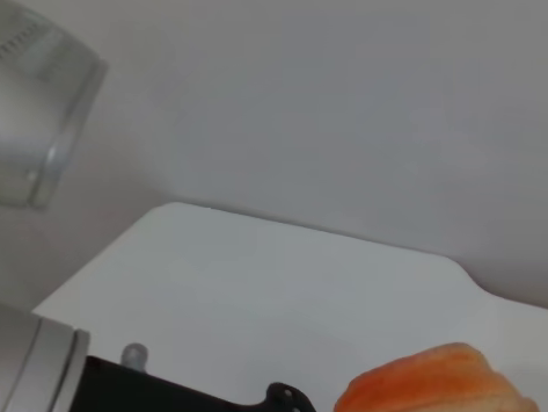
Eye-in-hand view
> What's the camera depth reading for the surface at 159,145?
67.4cm.
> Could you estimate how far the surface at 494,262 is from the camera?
50.2cm.
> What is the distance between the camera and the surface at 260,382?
47.3cm.
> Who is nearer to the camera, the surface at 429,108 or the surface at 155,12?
The surface at 429,108.
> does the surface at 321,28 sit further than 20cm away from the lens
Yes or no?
Yes.
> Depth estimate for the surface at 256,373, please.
48.4cm.
